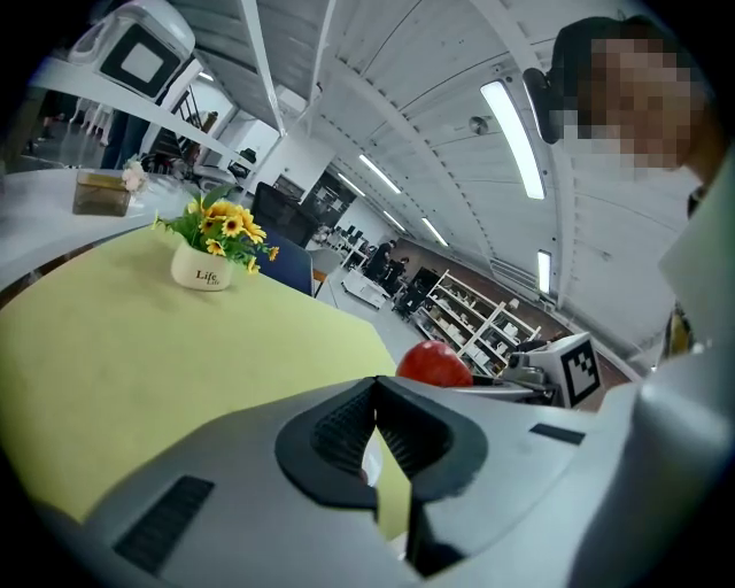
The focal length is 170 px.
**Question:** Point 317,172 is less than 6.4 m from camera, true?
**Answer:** yes

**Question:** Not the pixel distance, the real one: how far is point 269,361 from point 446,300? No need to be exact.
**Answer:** around 5.0 m

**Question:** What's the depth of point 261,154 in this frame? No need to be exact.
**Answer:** around 3.6 m

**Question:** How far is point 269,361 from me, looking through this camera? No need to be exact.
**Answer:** around 0.3 m

